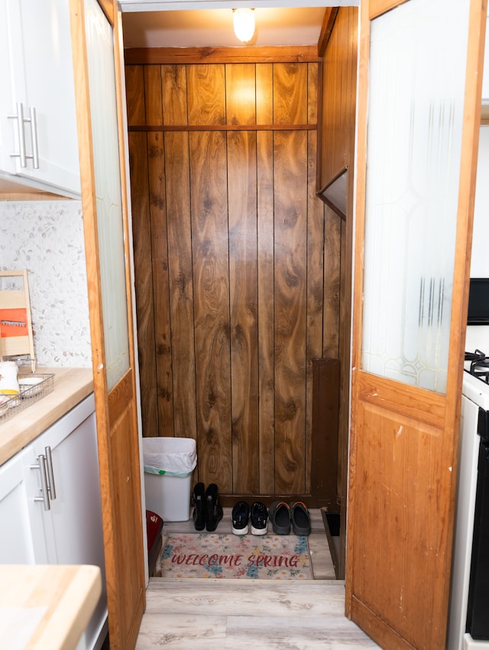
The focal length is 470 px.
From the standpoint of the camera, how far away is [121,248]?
61.1 inches

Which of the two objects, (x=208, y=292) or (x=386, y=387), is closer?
(x=386, y=387)

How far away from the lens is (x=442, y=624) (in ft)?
4.40

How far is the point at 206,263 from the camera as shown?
9.24 ft

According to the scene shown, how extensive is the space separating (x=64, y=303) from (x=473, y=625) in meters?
1.61

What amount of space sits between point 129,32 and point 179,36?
26 centimetres

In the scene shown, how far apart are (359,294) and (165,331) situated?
161 cm

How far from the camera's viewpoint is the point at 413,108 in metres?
1.35

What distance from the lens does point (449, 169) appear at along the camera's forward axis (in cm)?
127

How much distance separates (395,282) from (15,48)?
3.92 feet

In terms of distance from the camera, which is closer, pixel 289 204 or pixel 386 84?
pixel 386 84

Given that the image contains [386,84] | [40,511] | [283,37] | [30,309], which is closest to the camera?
[40,511]

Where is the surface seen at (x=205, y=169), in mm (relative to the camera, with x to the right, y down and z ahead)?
(-224, -902, 2748)

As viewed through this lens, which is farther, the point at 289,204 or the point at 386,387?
the point at 289,204

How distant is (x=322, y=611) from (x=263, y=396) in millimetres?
1351

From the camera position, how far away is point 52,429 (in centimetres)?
125

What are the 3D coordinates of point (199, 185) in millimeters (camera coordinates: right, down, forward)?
(-260, -813, 2762)

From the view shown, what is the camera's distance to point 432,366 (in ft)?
4.50

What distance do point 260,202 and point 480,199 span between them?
1.18 m

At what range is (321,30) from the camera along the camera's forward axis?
2426 mm

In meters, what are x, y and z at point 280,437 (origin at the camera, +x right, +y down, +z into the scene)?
(0.22, 0.70, 2.95)

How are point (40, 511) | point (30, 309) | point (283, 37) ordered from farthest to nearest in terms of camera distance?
point (283, 37) → point (30, 309) → point (40, 511)

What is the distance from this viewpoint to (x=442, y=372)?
1.34 metres
